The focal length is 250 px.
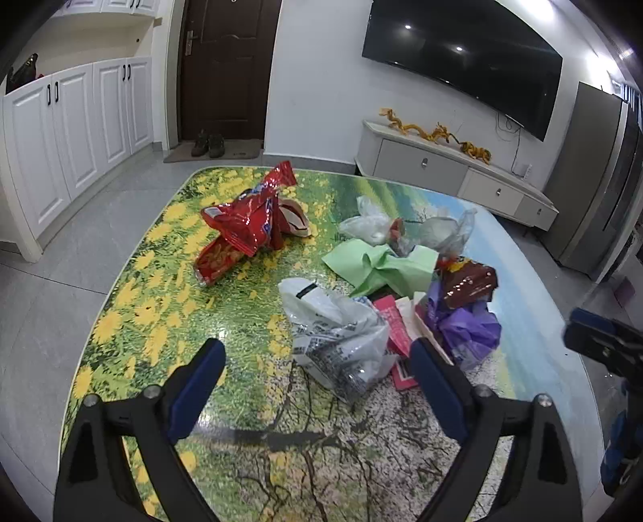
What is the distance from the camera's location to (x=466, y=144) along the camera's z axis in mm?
1245

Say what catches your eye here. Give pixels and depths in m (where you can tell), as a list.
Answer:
- red snack bag [241,229]: 0.176 m
- printed clear plastic bag [338,333]
- brown wrapper [470,283]: 0.155 m
- table [160,305]: 0.177 m
- purple bag [470,329]: 0.137 m
- low TV stand [442,168]: 1.222 m

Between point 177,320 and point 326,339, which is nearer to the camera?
point 326,339

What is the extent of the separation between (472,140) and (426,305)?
181.2cm

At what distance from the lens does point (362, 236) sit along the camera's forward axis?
24.9cm

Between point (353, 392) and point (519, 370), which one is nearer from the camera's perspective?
point (353, 392)

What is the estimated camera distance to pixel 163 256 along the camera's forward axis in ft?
0.71

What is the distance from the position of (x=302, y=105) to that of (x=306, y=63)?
0.917ft

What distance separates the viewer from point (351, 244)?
223mm

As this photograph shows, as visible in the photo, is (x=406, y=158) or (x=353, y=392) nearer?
(x=353, y=392)

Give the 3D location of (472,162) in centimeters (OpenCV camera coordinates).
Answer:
(92.7, -65.3, 117.6)

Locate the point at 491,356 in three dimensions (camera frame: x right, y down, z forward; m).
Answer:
(0.165, 0.083, 0.183)

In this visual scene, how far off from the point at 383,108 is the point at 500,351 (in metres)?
1.38

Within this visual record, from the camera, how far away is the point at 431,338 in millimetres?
148

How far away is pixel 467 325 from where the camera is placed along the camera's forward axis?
0.14 metres

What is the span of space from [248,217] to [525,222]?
7.087 ft

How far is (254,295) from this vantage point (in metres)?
0.20

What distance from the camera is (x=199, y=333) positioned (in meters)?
0.17
